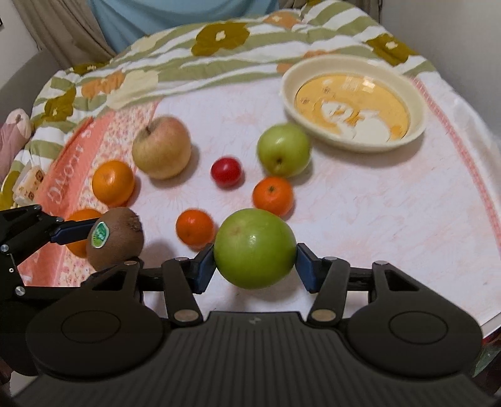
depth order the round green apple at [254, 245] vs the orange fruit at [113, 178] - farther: The orange fruit
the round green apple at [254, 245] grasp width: 4.5 cm
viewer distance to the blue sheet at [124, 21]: 104.3 cm
